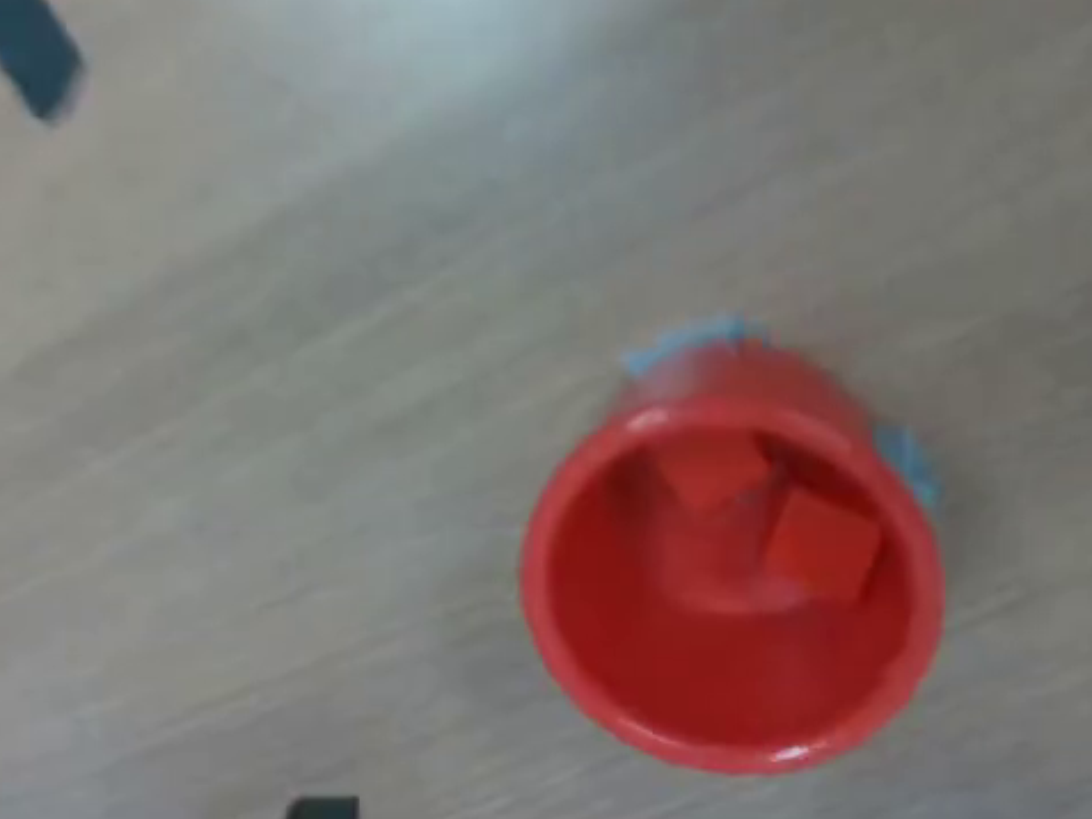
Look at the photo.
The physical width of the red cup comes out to 97 mm.
